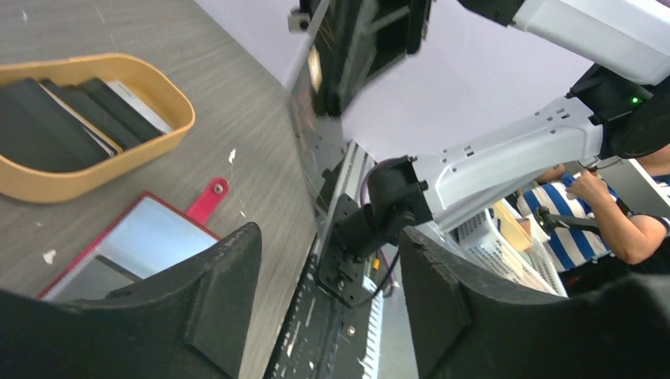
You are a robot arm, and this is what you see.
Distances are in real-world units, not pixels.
[INFO] dist pixel (x=333, y=30) to pixel (x=269, y=19): 583 mm
[INFO] depth of pixel (x=523, y=114): 656 mm
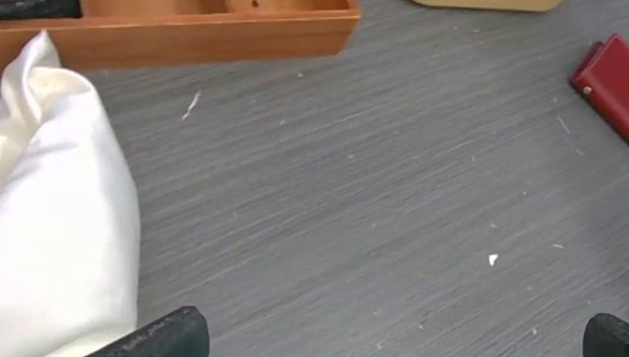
[INFO] dist pixel (x=114, y=56) to pixel (x=623, y=40): 439 mm
[INFO] depth of pixel (x=597, y=332): 127 mm
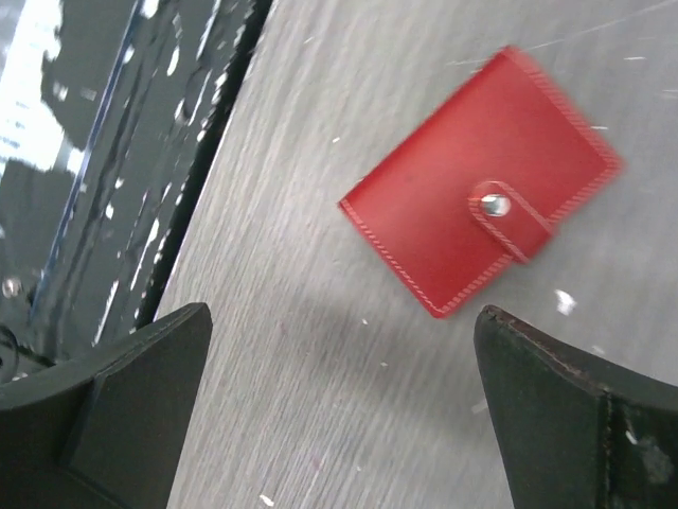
[INFO] dist pixel (x=664, y=138) to pixel (x=625, y=451): 194 mm
[INFO] depth of pixel (x=625, y=451): 68 mm
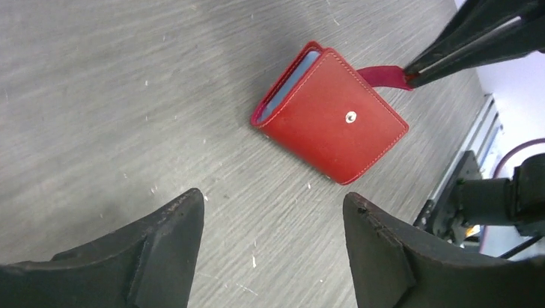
[INFO] dist pixel (x=421, y=184) to pixel (x=188, y=128): 307 mm
[INFO] depth of pixel (x=521, y=154): 641 mm
